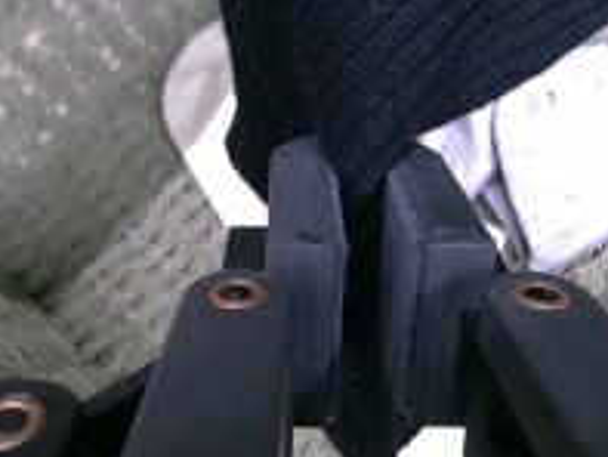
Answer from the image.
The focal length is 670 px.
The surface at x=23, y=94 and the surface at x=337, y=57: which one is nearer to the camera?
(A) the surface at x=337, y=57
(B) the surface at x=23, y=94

A

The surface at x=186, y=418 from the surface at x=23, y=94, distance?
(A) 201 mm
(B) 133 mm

A

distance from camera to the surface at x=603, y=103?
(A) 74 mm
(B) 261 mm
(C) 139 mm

B

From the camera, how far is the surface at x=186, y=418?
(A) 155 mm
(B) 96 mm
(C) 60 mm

C

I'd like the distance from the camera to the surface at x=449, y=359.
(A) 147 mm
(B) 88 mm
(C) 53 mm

B

